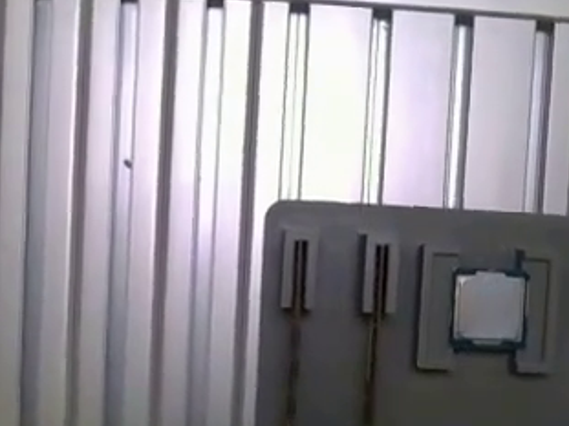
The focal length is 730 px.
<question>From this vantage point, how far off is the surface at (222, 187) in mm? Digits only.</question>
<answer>346</answer>
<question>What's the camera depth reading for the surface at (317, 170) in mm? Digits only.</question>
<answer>348</answer>
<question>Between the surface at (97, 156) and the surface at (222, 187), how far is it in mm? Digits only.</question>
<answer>60</answer>
